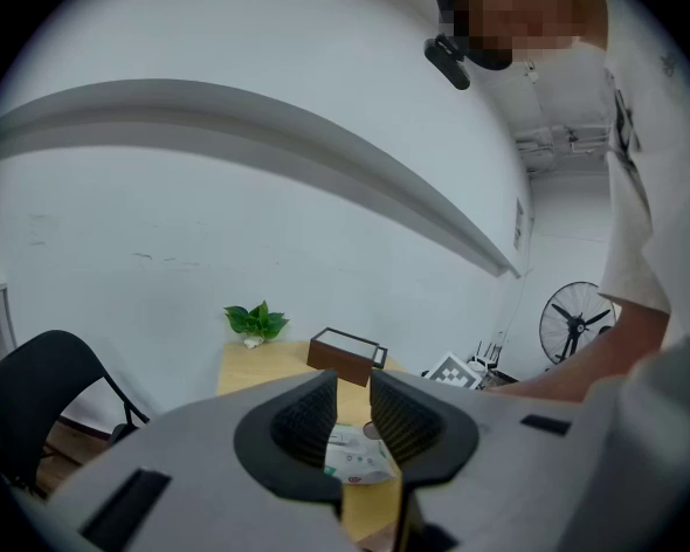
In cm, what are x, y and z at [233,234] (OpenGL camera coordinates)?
(-37.0, 13.9, -53.0)

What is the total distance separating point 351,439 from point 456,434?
1.098ft

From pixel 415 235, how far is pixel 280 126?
79.0 cm

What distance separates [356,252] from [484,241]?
3.576 feet

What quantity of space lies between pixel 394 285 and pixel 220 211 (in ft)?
2.652

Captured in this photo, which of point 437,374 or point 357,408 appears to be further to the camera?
point 357,408

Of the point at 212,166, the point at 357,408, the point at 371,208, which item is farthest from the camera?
the point at 371,208

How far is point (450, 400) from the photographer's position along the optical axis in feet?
0.207

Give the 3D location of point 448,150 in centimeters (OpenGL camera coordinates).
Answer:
(53.2, 66.8, -72.9)

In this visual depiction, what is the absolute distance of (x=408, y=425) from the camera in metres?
0.069

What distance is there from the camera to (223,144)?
457 mm

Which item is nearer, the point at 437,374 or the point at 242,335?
the point at 437,374

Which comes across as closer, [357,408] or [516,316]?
[357,408]

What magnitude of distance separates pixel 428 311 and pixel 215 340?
1.131 metres

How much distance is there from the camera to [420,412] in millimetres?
64

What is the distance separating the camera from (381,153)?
561 mm

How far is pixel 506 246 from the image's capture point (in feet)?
4.276

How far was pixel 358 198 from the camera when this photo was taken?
713 mm

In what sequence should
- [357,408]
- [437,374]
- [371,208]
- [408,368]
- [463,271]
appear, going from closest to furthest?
[437,374]
[357,408]
[371,208]
[408,368]
[463,271]

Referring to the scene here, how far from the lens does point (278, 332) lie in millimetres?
604

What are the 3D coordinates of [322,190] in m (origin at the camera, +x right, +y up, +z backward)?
(-0.089, 0.330, -0.640)

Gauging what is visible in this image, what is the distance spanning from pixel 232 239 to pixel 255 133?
0.383 m

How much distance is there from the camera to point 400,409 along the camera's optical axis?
76 millimetres
